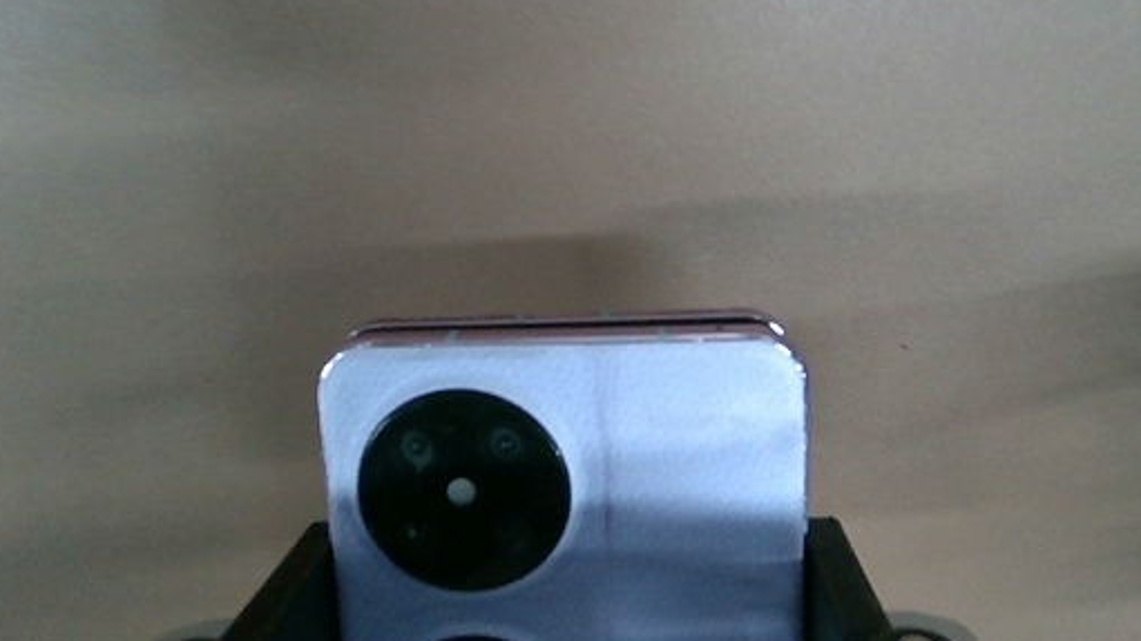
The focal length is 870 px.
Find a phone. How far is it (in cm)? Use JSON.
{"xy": [570, 494], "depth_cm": 12.9}
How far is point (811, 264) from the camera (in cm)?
20.0
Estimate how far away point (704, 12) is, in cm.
18.1
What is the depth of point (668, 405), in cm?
12.7
